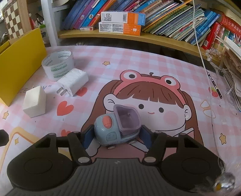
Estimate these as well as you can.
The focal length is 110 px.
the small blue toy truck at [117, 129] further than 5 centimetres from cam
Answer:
yes
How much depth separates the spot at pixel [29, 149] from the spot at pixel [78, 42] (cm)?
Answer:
37.7 centimetres
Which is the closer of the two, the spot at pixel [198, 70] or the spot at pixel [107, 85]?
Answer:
the spot at pixel [107, 85]
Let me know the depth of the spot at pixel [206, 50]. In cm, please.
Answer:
27.8 centimetres
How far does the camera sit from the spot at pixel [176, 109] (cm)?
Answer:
18.6 centimetres
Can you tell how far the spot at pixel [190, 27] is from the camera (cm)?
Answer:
27.9 centimetres
